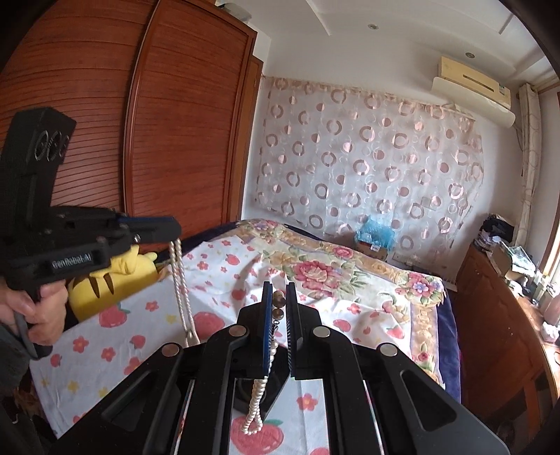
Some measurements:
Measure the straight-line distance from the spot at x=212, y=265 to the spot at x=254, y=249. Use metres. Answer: Roughly 0.305 m.
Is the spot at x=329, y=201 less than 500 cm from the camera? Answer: yes
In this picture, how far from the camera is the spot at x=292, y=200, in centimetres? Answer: Roughly 220.8 cm from the viewpoint.
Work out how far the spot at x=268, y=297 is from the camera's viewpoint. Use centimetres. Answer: I'd estimate 10.5 cm.
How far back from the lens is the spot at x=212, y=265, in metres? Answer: That's 0.973 m.
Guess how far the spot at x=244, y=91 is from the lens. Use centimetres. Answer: Somewhere near 113.3 cm.
